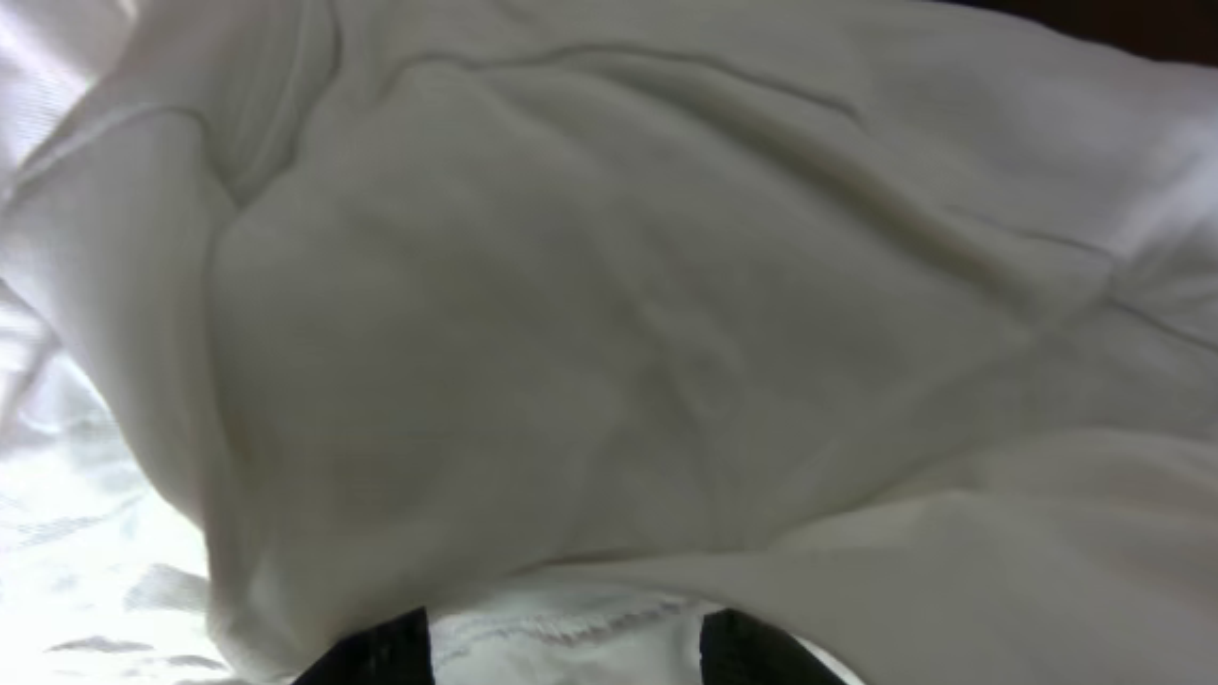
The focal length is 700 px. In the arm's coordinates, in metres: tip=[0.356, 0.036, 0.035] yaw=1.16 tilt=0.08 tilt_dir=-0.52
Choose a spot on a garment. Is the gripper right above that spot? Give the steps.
Garment: at (547, 301)
Going straight down, the gripper lands at: (562, 551)
Gap right in the picture: about -0.003 m
Gap up in the picture: about 0.037 m
Picture right, in the arm's axes = (cos(yaw), sin(yaw)) = (cos(1.16), sin(1.16)) = (0.399, 0.917)
Picture up, in the arm's axes = (-sin(yaw), cos(yaw)) = (-0.917, 0.399)
Move = gap right * picture right + gap up * picture up = -0.003 * (0.399, 0.917) + 0.037 * (-0.917, 0.399) = (-0.035, 0.012) m
Target = tip + move = (0.356, 0.036) + (-0.035, 0.012) = (0.321, 0.048) m
Length of the move = sqrt((-0.035)^2 + 0.012^2) = 0.037 m
Lined up (within 0.02 m)? 0.037 >= 0.02, so no
